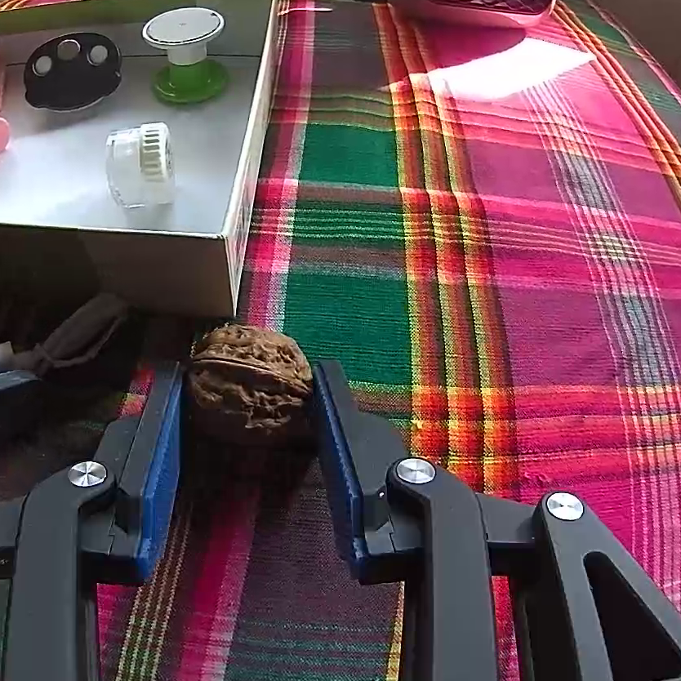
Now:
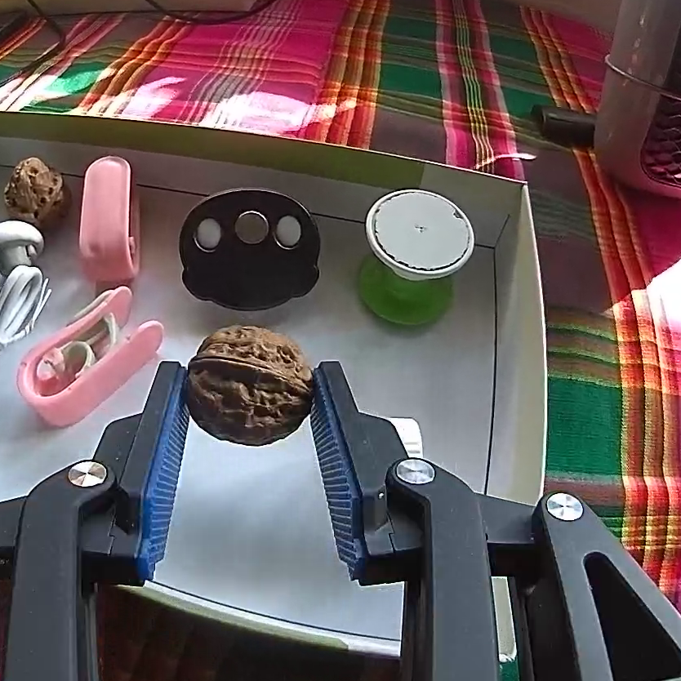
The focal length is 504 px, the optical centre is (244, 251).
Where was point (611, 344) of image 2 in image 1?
[385, 106]
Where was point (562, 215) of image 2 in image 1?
[348, 37]
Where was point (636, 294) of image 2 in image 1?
[414, 75]
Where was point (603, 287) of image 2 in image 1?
[382, 74]
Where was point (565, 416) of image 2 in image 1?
[332, 148]
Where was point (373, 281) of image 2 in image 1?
[166, 79]
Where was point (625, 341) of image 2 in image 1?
[401, 103]
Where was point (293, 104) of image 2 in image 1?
hidden
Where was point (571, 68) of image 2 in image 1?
out of view
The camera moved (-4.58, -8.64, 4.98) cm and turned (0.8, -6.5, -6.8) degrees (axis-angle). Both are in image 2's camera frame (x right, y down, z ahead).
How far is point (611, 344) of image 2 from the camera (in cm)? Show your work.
Same point in image 1: (385, 106)
Lens distortion: too large to triangulate
Estimated depth ≈ 14.9 cm
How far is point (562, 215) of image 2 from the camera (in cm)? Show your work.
Same point in image 1: (348, 37)
Lens distortion: too large to triangulate
Estimated depth ≈ 19.2 cm
